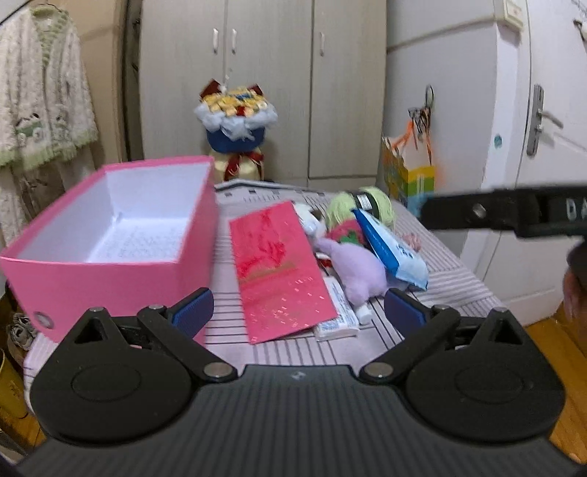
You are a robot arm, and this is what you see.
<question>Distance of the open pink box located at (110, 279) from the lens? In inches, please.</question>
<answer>It's 6.4in away.</answer>
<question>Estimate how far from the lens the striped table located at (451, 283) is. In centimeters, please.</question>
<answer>About 33.5cm.</answer>
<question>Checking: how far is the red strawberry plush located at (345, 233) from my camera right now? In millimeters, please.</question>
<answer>Roughly 354mm from the viewpoint.</answer>
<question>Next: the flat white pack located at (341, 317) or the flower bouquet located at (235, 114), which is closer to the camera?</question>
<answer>Going with the flat white pack.</answer>
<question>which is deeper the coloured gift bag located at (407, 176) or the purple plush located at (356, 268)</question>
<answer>The coloured gift bag, I'd say.</answer>
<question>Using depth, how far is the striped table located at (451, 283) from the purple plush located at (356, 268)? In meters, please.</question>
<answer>Best guess: 0.164m.</answer>
